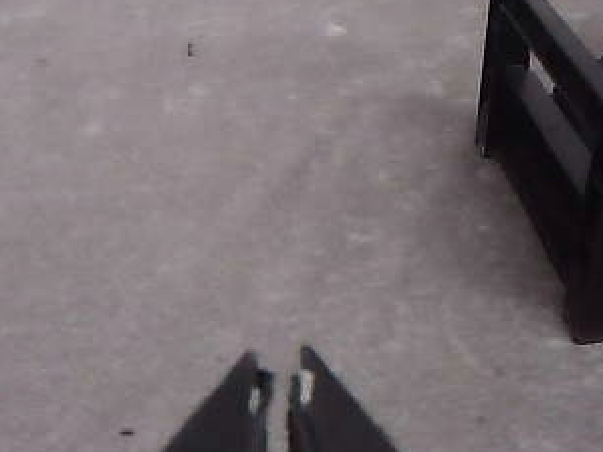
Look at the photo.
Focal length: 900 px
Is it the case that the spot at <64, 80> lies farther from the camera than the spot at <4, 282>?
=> yes
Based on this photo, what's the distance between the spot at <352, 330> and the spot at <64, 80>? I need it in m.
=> A string stretched from the spot at <352, 330> to the spot at <64, 80> would measure 0.223 meters.
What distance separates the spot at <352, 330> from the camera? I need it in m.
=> Along the camera's viewing axis, the spot at <352, 330> is 0.293 meters out.
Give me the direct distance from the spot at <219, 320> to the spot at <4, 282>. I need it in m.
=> The direct distance between the spot at <219, 320> and the spot at <4, 282> works out to 0.081 meters.
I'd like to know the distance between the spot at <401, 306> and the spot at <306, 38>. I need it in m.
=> The direct distance between the spot at <401, 306> and the spot at <306, 38> works out to 0.208 meters.
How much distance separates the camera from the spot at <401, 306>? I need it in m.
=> The estimated depth of the spot at <401, 306> from the camera is 0.301 meters.
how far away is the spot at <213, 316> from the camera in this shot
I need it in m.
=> Measured from the camera, the spot at <213, 316> is 0.301 meters away.
